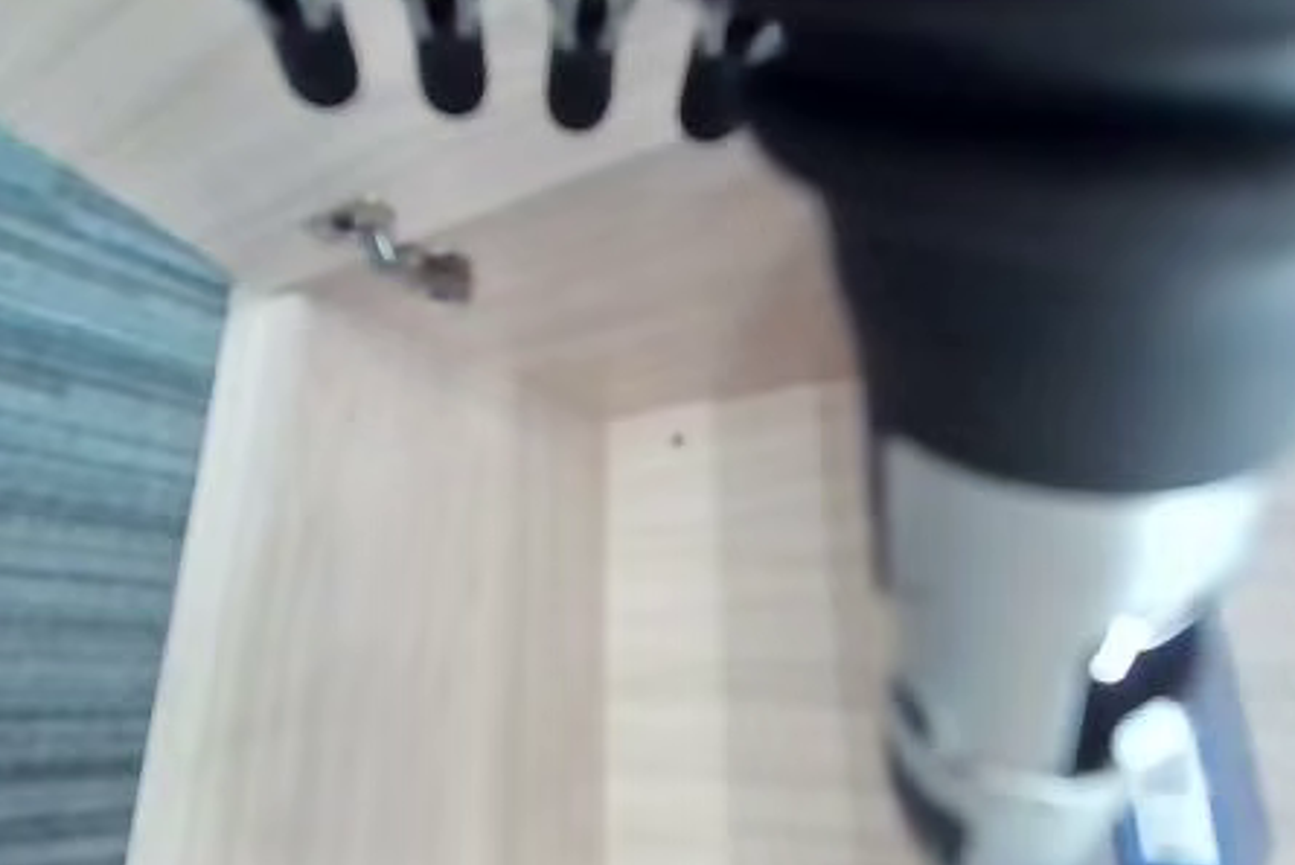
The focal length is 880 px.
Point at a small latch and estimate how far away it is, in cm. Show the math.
Location: (440, 275)
Opposite edges: (336, 211), (470, 288)
Span in the image = sqrt((470 - 336)**2 + (288 - 211)**2) = 155 px
Real span ~ 9.2 cm
Distance from the camera = focal length * real span / span in the image = 880 * 9.2 / 155 = 52.2 cm
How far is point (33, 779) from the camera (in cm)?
44.9
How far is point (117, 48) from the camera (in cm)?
38.4
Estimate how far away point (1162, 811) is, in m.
0.325
